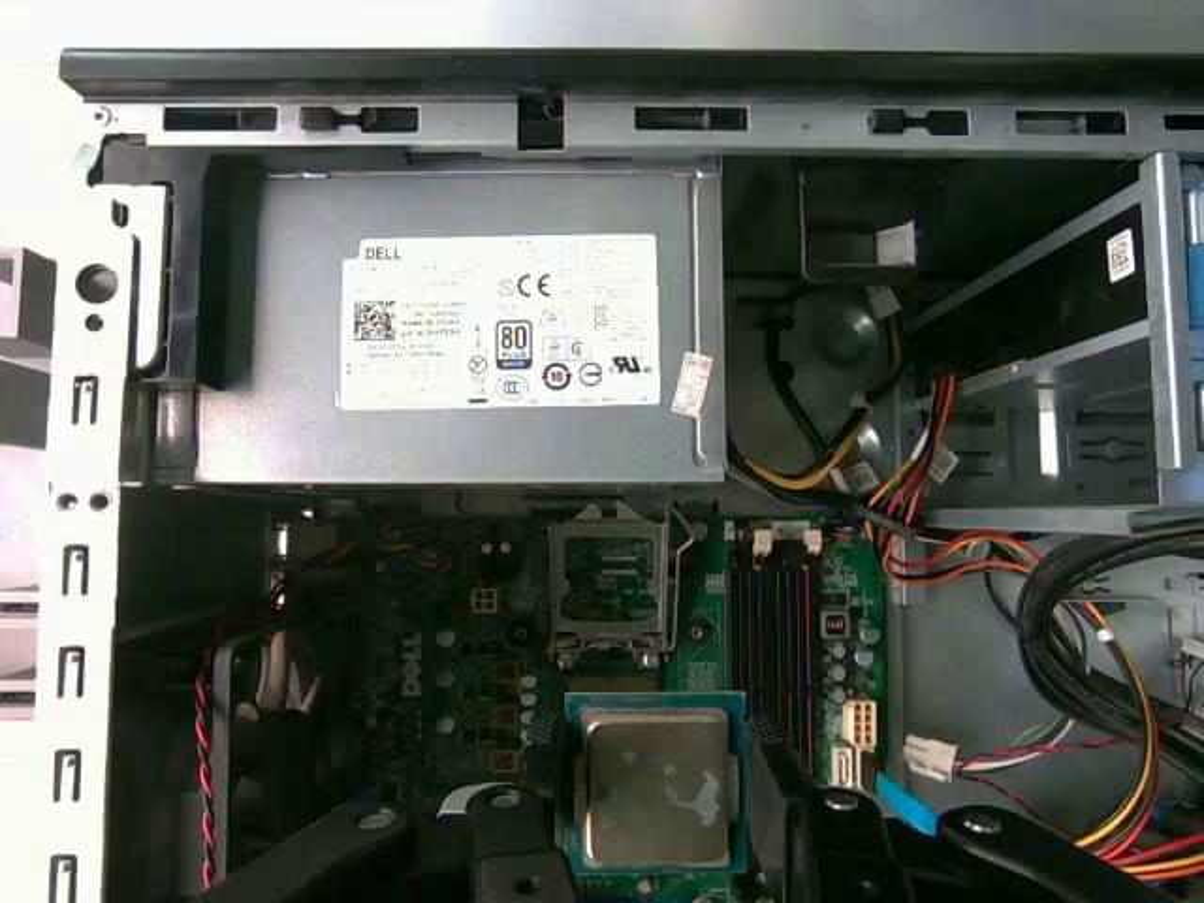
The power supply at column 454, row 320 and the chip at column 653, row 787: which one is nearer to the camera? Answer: The chip.
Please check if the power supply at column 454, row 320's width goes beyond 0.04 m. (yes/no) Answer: Yes.
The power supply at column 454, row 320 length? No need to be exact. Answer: 0.12 m.
